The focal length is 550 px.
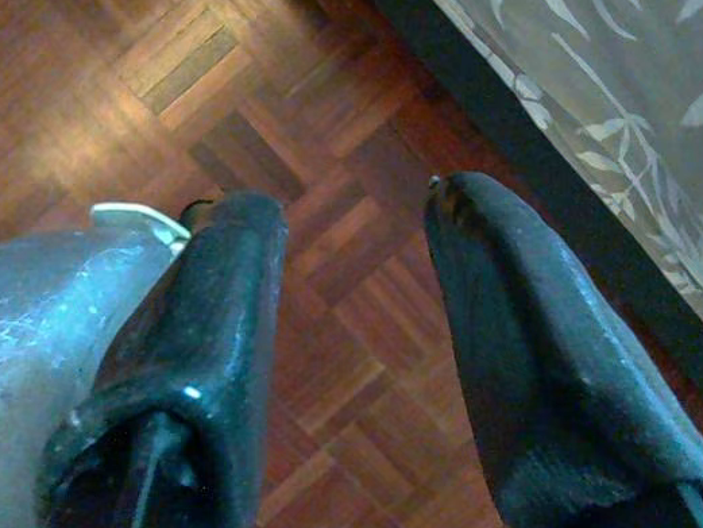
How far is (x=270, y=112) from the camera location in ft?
2.120

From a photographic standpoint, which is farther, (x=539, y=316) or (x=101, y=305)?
(x=101, y=305)

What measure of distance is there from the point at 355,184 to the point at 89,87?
0.328 metres

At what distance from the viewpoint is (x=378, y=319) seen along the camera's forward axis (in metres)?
0.715

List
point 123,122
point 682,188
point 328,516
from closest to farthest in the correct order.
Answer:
point 682,188, point 123,122, point 328,516

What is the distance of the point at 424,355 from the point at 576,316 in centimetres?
67.9

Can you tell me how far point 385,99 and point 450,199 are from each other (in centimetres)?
59.4

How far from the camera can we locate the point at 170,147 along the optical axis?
640mm

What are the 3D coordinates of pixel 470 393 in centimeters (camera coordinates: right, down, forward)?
(1.8, 1.9, 8.2)

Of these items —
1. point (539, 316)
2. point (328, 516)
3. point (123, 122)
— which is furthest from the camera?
point (328, 516)

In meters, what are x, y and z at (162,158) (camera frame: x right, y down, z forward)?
(-0.224, -0.124, 0.641)

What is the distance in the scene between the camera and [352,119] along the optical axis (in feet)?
2.156

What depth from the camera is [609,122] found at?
440 millimetres

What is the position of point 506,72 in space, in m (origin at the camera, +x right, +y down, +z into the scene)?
(0.146, -0.180, 0.504)

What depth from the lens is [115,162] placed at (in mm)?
634

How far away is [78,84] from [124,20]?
0.089m

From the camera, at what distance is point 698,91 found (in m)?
0.350

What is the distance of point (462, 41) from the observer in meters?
0.574

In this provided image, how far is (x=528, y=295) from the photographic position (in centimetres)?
6.3

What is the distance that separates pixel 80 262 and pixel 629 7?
35.2cm

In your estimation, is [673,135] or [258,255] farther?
[673,135]

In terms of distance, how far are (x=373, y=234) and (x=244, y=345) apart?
63.5cm

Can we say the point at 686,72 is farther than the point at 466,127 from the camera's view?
No
